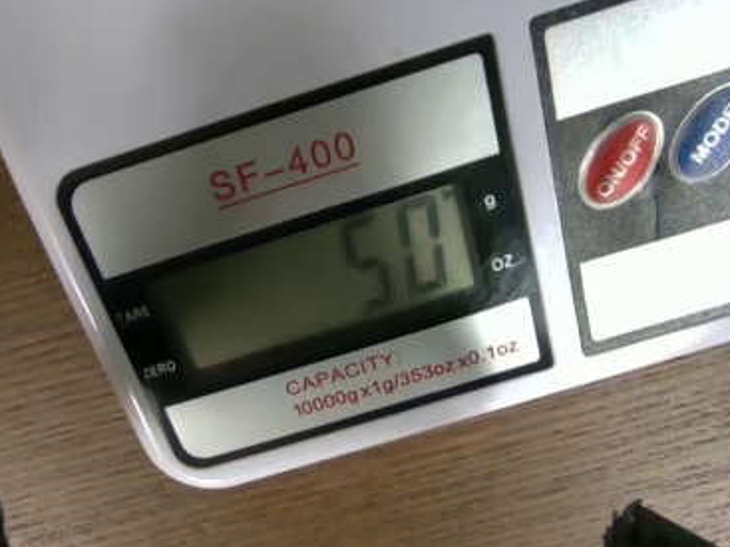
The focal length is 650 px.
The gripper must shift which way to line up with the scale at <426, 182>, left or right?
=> Right, judging by the image.
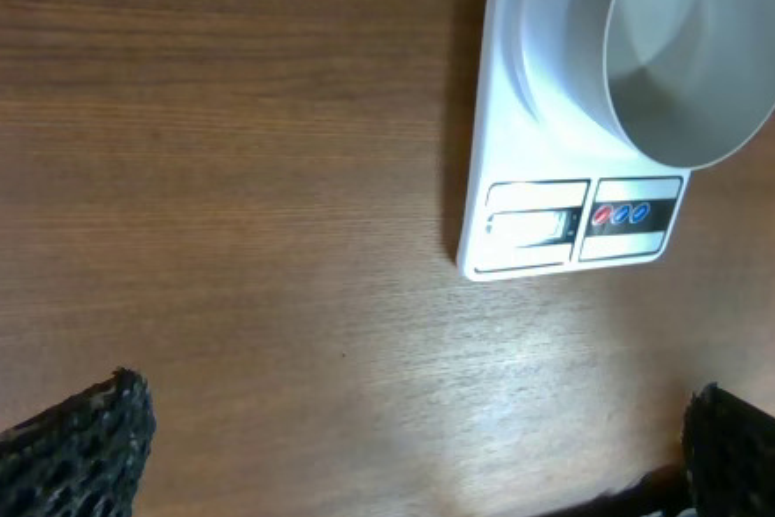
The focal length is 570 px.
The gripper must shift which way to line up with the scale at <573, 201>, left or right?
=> Right, judging by the image.
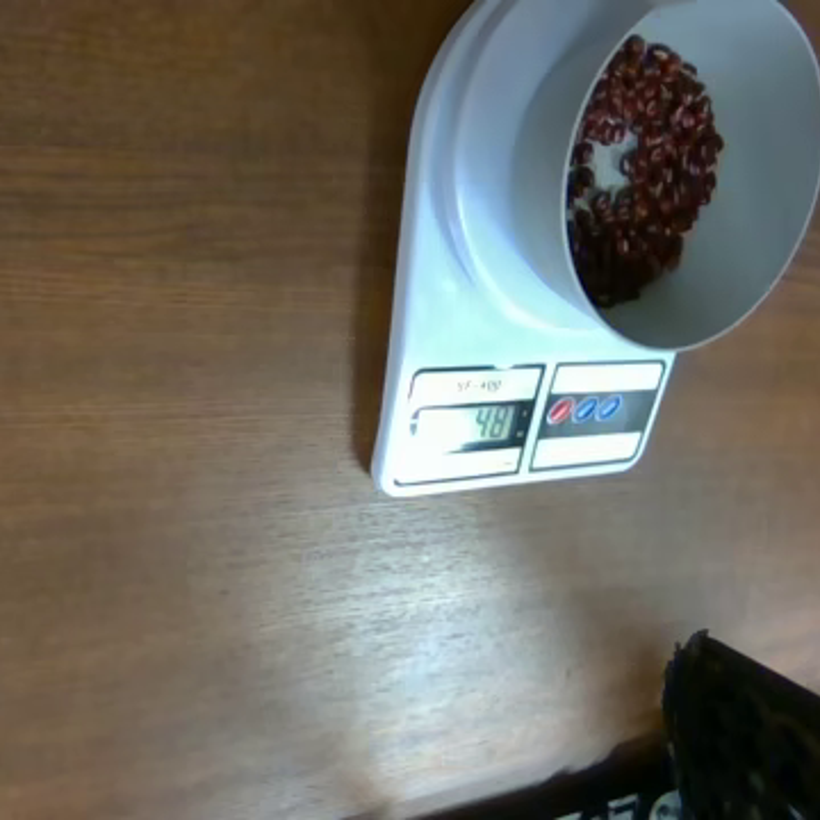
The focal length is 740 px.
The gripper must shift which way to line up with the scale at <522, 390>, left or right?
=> Right, judging by the image.
